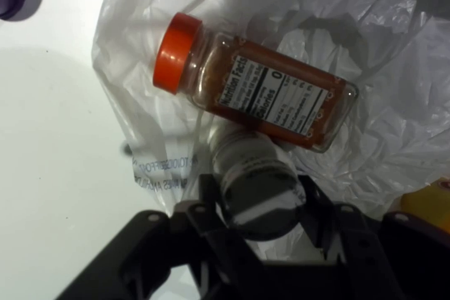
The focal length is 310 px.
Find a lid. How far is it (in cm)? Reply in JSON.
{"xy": [184, 26], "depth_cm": 15.4}
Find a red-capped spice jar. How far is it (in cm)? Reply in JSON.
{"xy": [245, 82], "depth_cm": 16.0}
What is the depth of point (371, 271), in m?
0.083
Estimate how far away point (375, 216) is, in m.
0.233
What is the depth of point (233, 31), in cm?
18.6
